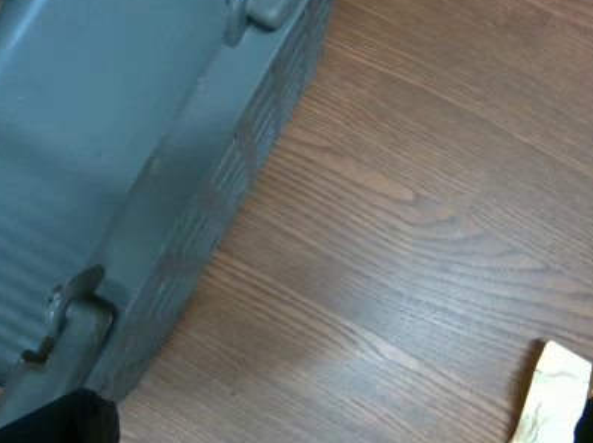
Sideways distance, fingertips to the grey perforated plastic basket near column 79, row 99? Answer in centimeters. Left: 22cm.
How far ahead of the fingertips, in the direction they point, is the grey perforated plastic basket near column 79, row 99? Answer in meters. 0.34m.
